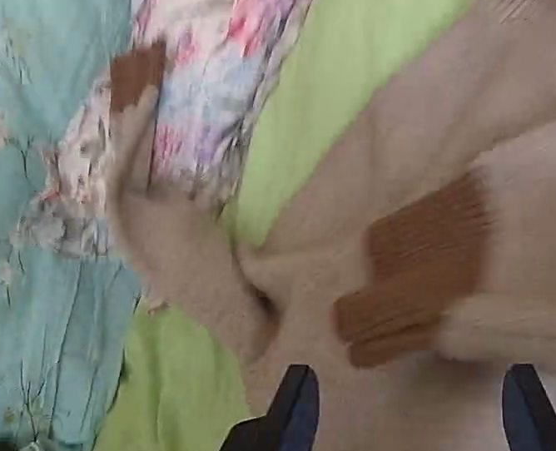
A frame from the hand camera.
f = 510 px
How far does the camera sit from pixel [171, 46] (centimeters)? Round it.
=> About 50 cm
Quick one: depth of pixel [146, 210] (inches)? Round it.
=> About 17 in
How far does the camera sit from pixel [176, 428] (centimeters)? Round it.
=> About 42 cm
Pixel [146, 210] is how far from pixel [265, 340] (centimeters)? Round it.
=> About 18 cm
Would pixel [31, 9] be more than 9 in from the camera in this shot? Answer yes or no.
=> Yes
